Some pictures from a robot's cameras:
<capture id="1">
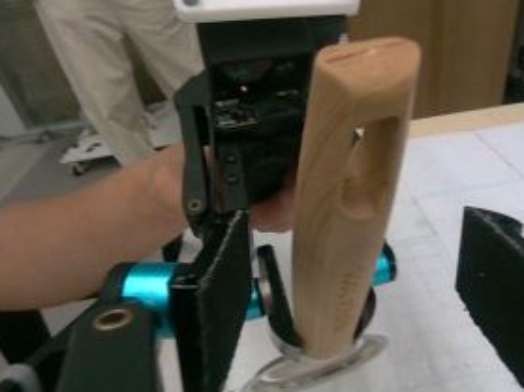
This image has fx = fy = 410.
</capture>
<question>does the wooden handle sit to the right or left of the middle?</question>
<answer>right</answer>
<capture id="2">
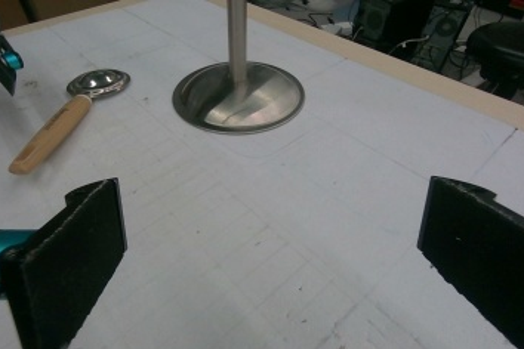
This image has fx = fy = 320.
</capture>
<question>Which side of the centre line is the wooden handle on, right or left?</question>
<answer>left</answer>
